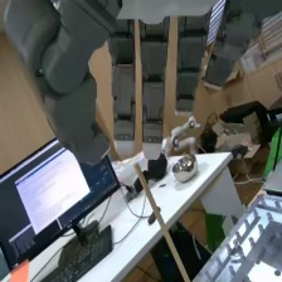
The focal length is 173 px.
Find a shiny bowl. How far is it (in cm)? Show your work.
Pixel: (184, 168)
Endpoints: (178, 160), (194, 176)
Apparent size = √((194 - 178)² + (176 - 160)²) = 23 px
Real size ≈ 9.2 cm
Depth = focal length · real size / apparent size = 173 · 9.2 / 23 = 69.2 cm
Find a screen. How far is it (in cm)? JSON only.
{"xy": [50, 191], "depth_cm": 81.2}
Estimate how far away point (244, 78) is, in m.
2.552
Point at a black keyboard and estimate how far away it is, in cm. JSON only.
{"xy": [78, 257], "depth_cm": 68.9}
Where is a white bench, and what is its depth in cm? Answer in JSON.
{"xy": [135, 236], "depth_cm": 60.9}
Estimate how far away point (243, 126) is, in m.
2.048
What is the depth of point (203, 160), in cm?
77.8
